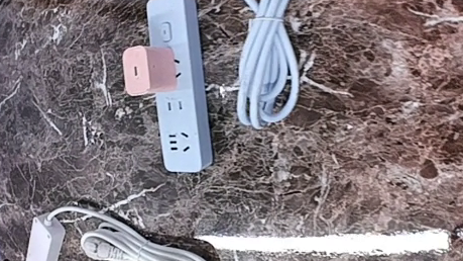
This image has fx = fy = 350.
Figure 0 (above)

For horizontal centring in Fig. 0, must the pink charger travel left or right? right
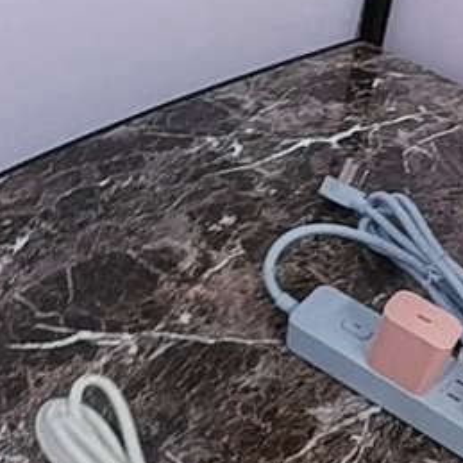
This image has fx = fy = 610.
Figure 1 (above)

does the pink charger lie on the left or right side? right
